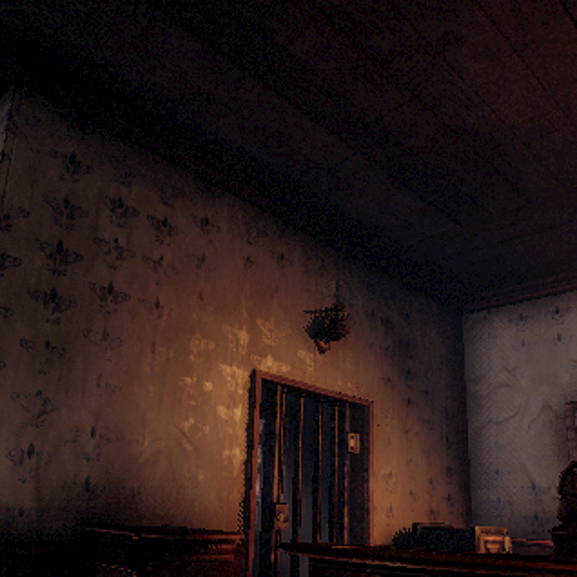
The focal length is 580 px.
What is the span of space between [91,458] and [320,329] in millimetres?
2650

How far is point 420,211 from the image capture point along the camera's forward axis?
19.0ft

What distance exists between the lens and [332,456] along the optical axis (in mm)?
5409

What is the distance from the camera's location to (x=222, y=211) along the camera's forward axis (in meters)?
5.00

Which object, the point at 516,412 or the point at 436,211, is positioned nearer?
the point at 436,211

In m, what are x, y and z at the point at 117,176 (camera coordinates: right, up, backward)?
(-1.27, 0.80, -4.27)

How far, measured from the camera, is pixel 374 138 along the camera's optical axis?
4.75 meters

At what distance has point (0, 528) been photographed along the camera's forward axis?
3.04 meters

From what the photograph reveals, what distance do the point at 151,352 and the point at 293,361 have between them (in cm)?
152

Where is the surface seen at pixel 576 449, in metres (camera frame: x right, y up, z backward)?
(3.06, -1.76, -6.37)

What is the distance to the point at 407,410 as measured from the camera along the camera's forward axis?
21.0 ft

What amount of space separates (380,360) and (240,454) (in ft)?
7.46

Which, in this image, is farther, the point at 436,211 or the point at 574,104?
the point at 436,211

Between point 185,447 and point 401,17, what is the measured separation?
3.10 meters

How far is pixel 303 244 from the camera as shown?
5.73m

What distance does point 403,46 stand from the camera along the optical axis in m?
3.89

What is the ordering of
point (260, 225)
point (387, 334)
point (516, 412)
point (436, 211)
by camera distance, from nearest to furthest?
1. point (260, 225)
2. point (436, 211)
3. point (387, 334)
4. point (516, 412)

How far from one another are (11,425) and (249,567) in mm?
2108

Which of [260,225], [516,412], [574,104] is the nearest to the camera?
[574,104]

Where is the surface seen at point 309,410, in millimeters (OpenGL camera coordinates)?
(279, -1778, -8195)

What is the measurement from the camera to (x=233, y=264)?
495 centimetres

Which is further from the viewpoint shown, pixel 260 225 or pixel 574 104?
pixel 260 225

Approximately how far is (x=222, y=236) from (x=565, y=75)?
2.64 metres
